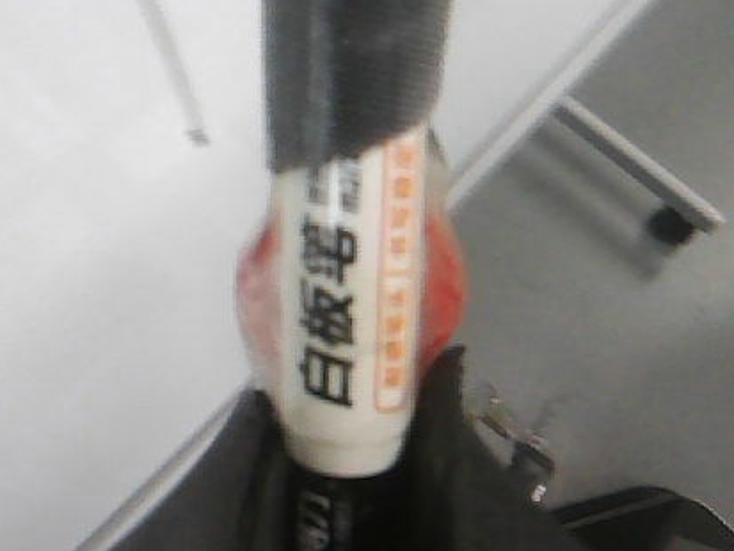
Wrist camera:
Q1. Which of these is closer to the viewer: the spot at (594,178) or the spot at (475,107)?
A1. spot at (475,107)

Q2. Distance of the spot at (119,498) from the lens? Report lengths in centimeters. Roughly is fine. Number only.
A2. 35

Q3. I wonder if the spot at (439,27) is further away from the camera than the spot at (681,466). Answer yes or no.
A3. No

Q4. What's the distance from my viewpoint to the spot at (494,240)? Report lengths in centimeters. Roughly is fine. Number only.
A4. 121

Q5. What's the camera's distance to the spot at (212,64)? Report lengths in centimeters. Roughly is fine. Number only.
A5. 30

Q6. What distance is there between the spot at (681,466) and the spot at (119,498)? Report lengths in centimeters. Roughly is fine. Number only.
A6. 93

